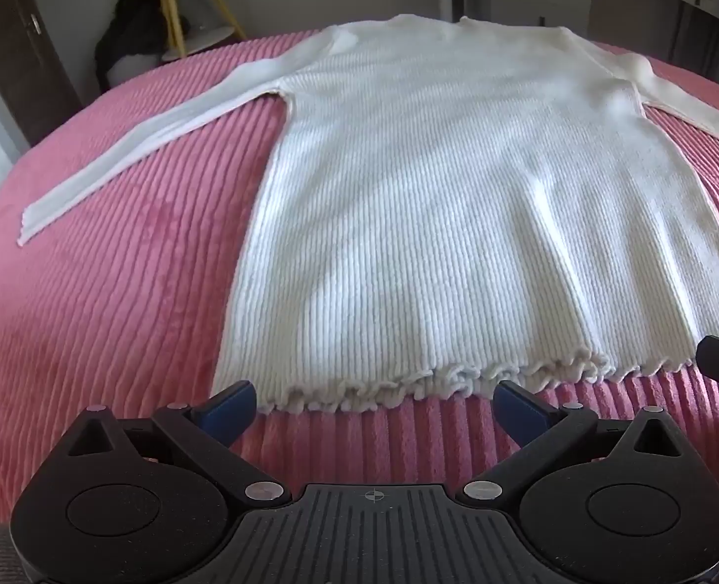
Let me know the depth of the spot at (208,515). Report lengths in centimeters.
around 5.3 cm
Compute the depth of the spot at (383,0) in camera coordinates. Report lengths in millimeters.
around 1321 mm
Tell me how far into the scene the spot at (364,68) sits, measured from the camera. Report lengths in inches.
around 15.0 in
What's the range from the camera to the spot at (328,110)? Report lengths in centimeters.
around 34.0 cm
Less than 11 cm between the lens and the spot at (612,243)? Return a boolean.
false
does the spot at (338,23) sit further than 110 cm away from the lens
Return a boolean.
true
